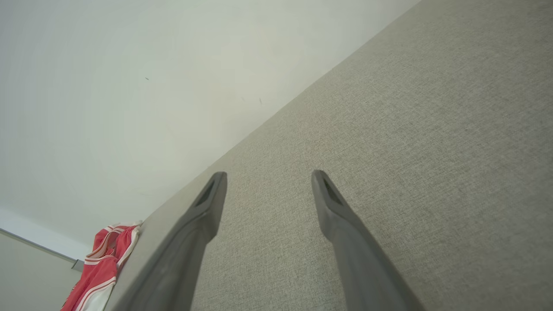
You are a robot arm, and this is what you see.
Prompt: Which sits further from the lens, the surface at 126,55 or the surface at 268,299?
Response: the surface at 126,55

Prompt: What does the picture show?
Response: A tilted view past two dark gripper fingers shows a speckled grey-beige surface, a pale wall, and a crumpled red and white cloth item at the lower left.

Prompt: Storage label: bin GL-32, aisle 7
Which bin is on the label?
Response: GL-32

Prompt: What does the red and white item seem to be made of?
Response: Fabric

